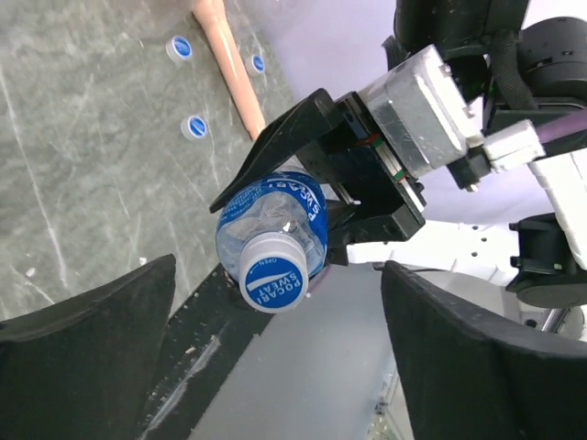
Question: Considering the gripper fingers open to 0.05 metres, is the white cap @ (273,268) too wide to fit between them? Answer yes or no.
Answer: No

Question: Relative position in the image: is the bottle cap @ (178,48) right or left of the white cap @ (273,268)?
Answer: Left

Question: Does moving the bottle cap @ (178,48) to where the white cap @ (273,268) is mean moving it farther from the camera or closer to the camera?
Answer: Closer

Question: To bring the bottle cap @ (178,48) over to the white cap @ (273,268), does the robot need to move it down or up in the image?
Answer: Down

